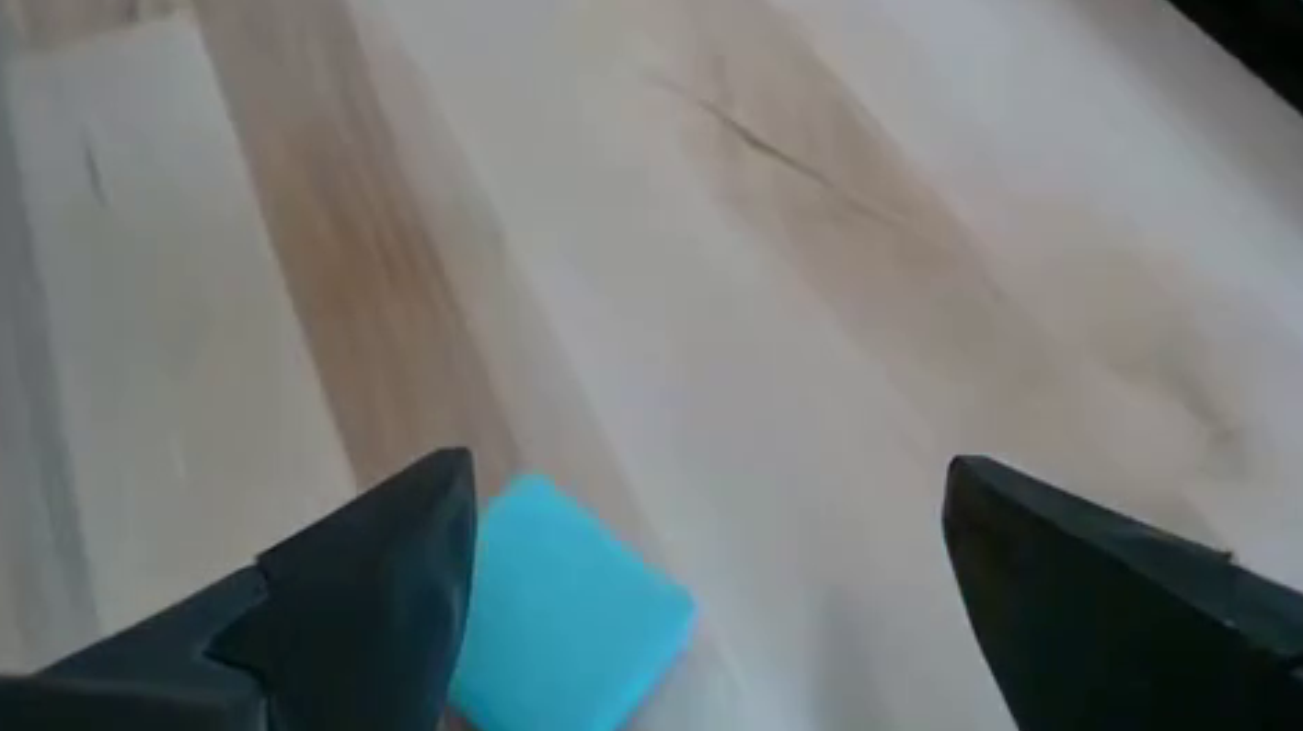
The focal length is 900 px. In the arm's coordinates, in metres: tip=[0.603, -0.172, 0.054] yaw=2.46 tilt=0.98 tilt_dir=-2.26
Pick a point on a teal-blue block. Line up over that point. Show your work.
Teal-blue block: pixel (575, 635)
Where the gripper would land: (699, 609)
Gap right in the picture ≈ -0.019 m
Gap up in the picture ≈ -0.009 m
Picture right, in the arm's axes = (cos(yaw), sin(yaw)) = (cos(2.46), sin(2.46)) = (-0.777, 0.630)
Picture up, in the arm's axes = (-sin(yaw), cos(yaw)) = (-0.630, -0.777)
Move = gap right * picture right + gap up * picture up = -0.019 * (-0.777, 0.630) + (-0.009) * (-0.630, -0.777) = (0.020, -0.005) m
New position = tip + move = (0.603, -0.172) + (0.020, -0.005) = (0.623, -0.177) m
Distance to move = sqrt(0.020^2 + (-0.005)^2) = 0.021 m
Lined up already (within 0.02 m)? 0.021 >= 0.02, so no
